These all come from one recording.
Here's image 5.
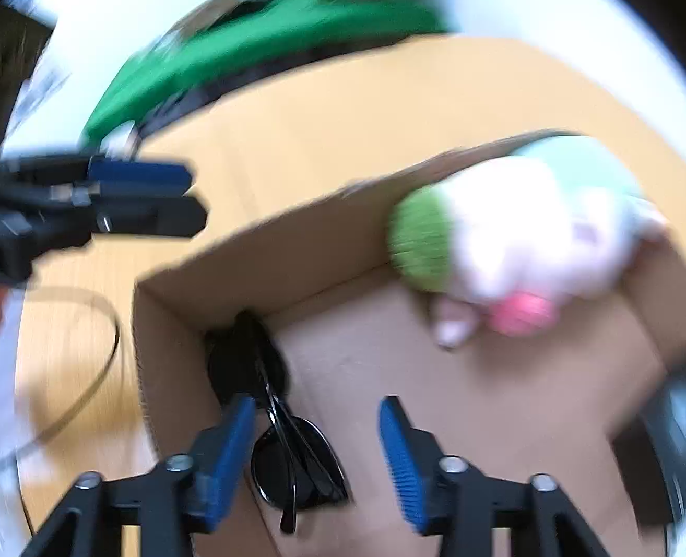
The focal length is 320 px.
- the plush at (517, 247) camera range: 17 cm
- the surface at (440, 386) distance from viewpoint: 21 cm
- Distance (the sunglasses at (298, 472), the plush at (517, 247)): 20 cm
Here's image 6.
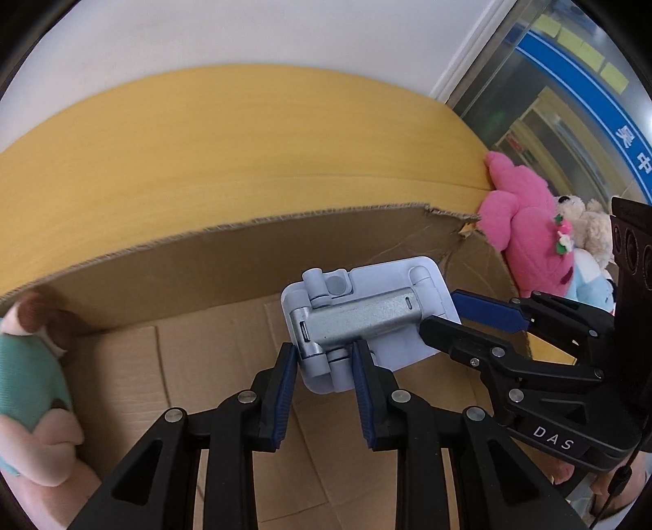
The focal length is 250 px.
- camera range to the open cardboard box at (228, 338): 17 cm
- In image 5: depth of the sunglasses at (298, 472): 19 cm
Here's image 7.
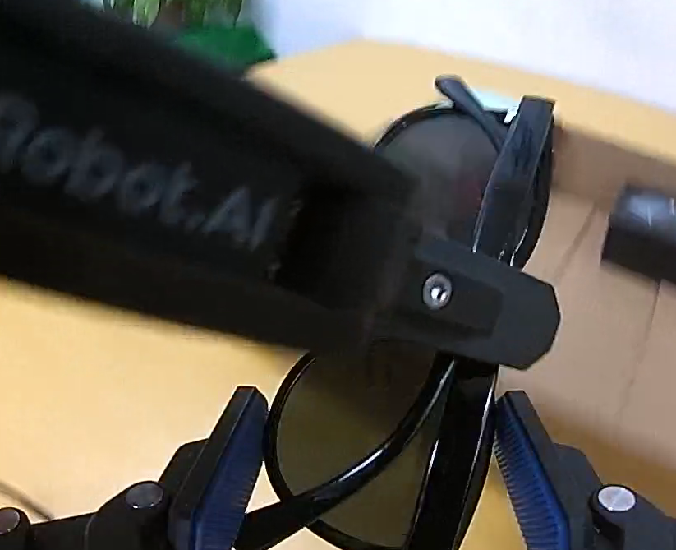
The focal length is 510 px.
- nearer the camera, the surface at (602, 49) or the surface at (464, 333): The surface at (464, 333)
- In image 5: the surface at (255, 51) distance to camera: 72 cm
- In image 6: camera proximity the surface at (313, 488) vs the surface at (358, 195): The surface at (313, 488)
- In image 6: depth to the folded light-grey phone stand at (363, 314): 13 cm
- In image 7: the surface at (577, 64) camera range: 84 cm
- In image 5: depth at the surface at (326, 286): 26 cm
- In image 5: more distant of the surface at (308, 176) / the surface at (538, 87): The surface at (538, 87)
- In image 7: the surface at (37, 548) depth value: 7 cm
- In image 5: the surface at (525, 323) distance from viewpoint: 19 cm
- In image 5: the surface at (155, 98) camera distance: 71 cm
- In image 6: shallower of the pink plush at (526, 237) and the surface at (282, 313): The surface at (282, 313)
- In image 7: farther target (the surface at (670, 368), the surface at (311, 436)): The surface at (670, 368)
